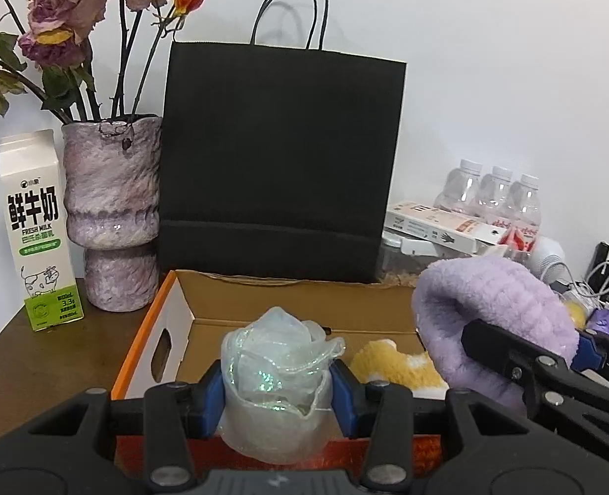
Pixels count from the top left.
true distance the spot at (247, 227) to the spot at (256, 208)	23 mm
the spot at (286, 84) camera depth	357 mm
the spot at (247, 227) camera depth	405 mm
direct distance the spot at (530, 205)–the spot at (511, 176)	64 mm
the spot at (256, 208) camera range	401 mm
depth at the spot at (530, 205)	516 mm
